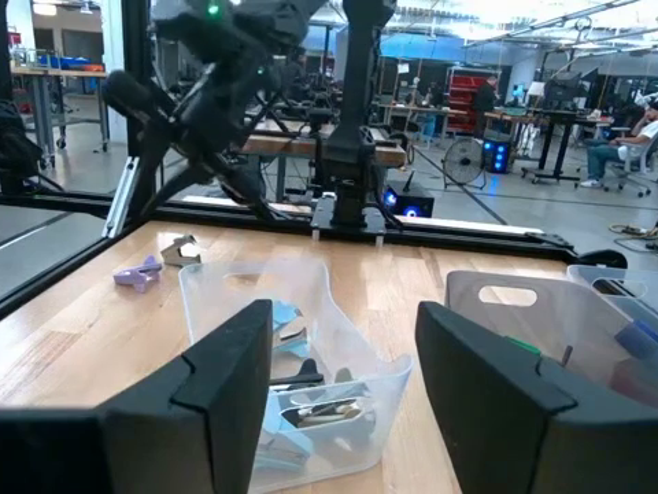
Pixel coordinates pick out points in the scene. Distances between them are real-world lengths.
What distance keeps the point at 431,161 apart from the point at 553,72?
69.16 inches

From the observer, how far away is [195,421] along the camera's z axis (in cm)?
5.5

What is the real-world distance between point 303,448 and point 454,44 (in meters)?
5.092

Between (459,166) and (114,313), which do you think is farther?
(459,166)

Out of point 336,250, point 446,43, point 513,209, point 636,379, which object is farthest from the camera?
point 446,43

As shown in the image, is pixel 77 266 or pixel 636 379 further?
pixel 77 266

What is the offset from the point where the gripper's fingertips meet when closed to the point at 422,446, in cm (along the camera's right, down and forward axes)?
(6.4, 12.9, 22.2)

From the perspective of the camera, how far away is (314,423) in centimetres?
27.4

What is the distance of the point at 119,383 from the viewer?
0.361 meters

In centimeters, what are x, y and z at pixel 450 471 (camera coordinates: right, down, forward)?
(8.5, 15.7, 31.4)

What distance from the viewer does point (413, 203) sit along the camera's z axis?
105.15 inches

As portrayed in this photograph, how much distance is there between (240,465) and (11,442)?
50 mm

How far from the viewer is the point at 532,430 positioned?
6.2cm

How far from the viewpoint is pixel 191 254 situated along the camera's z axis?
1.999 ft

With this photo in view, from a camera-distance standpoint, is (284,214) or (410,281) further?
(284,214)

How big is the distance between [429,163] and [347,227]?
12.510 ft

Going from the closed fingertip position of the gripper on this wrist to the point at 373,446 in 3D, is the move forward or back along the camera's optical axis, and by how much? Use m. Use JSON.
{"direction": "forward", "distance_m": 0.182}

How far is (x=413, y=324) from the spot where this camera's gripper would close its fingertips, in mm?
413

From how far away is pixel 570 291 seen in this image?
443 millimetres

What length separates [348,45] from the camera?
26.27 inches

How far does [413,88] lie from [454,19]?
0.826m

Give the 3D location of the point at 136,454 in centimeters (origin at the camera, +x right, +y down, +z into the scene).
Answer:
(-1.8, 1.9, 4.0)

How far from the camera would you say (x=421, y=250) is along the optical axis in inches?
29.35

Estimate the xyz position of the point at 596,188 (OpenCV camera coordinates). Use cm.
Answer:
(278.3, -60.7, 474.4)

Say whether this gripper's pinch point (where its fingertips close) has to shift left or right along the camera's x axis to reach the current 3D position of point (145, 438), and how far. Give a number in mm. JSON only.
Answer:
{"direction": "left", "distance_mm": 23}

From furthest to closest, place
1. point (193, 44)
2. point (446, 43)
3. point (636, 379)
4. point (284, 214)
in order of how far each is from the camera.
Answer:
point (446, 43) > point (284, 214) > point (193, 44) > point (636, 379)

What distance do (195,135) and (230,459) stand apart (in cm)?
41.2
